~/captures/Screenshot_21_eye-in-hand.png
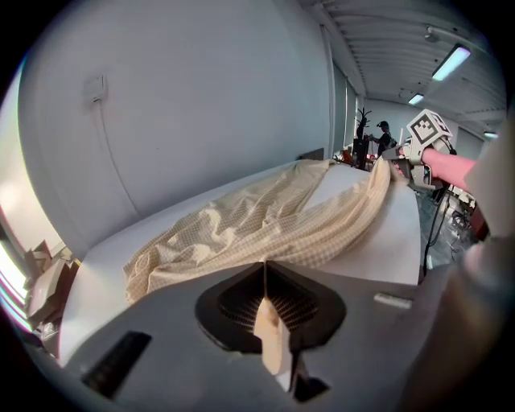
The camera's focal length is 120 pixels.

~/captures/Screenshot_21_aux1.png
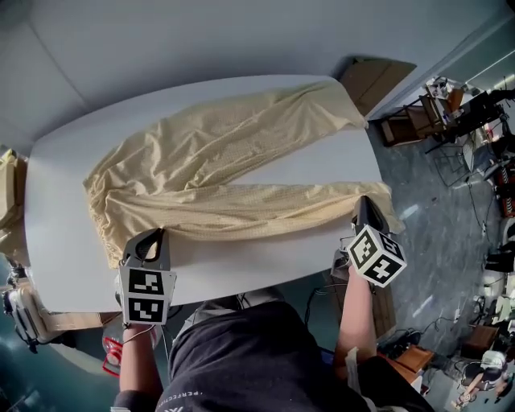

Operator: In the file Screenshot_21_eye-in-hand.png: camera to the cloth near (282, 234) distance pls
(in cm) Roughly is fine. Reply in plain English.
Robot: About 20 cm from the camera.
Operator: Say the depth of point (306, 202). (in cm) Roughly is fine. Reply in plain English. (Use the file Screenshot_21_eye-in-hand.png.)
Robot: I'd estimate 30 cm.
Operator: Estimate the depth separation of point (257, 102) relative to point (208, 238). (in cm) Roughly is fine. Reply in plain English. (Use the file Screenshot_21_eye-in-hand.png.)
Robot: by 30 cm
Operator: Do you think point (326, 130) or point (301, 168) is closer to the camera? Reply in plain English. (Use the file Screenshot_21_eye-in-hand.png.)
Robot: Pretty sure it's point (301, 168).
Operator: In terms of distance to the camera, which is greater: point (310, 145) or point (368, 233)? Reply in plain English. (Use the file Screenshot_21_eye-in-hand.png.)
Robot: Point (310, 145) is further away.
